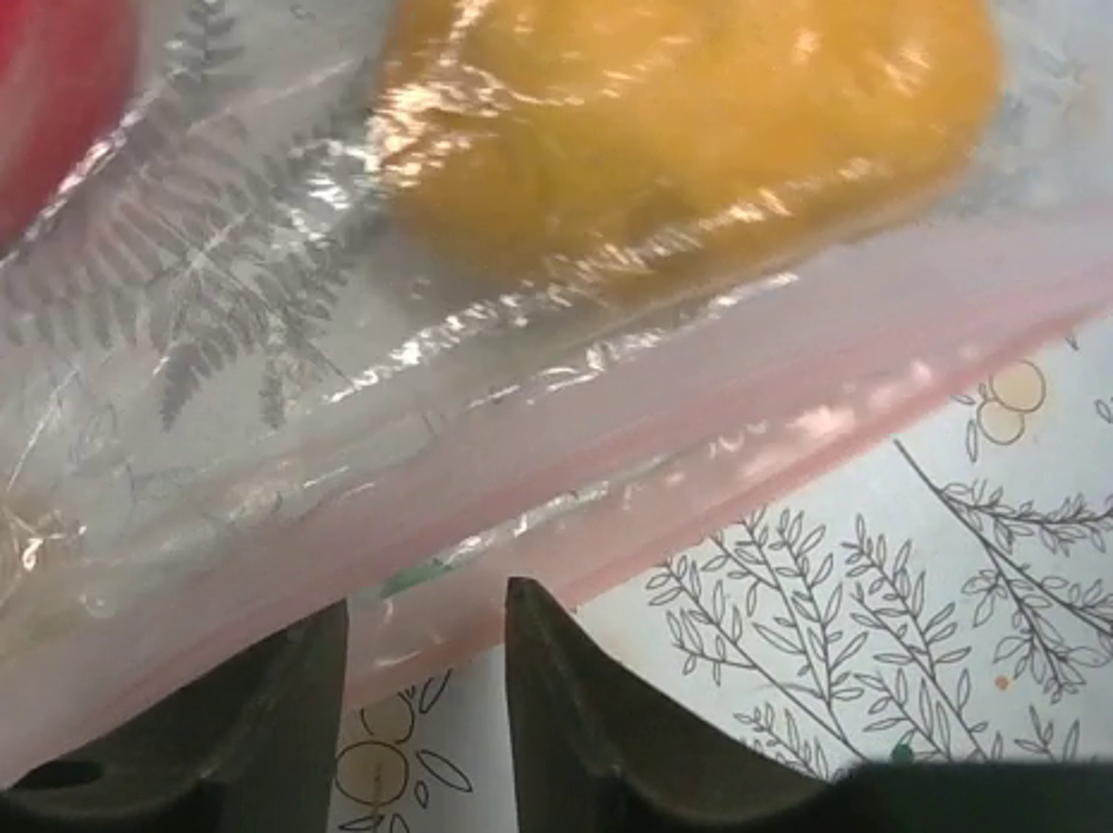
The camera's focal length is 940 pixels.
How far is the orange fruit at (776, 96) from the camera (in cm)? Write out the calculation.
Physical span ~ 9.2 cm
Opposite edges: (381, 96), (994, 96)
Span in pixels = 994 - 381 = 613 px
Distance = focal length * physical span / span in pixels = 940 * 9.2 / 613 = 14.1 cm
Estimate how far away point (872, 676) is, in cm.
16.4
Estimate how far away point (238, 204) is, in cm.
16.2
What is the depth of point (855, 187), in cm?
14.0
